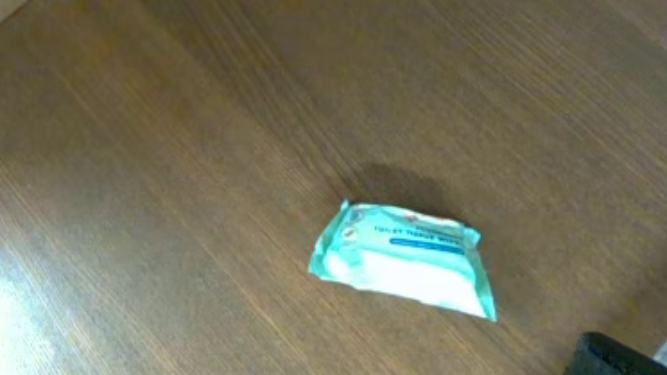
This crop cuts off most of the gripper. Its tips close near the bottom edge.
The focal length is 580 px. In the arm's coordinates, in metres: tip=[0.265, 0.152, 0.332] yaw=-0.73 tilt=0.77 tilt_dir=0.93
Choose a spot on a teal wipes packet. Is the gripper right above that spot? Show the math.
Teal wipes packet: at (398, 252)
Spot straight below the gripper: (323, 354)
Gap right in the picture ≈ 0.053 m
Gap up in the picture ≈ 0.066 m
Picture right, in the arm's axes = (cos(yaw), sin(yaw)) = (cos(-0.73), sin(-0.73)) = (0.745, -0.667)
Picture up, in the arm's axes = (-sin(yaw), cos(yaw)) = (0.667, 0.745)
Move = gap right × picture right + gap up × picture up = 0.053 × (0.745, -0.667) + 0.066 × (0.667, 0.745) = (0.084, 0.014) m
Target = tip + move = (0.265, 0.152) + (0.084, 0.014) = (0.349, 0.166) m
Length of the move = √(0.084² + 0.014²) = 0.085 m
Lined up (within 0.02 m)? 0.085 ≥ 0.02, so no
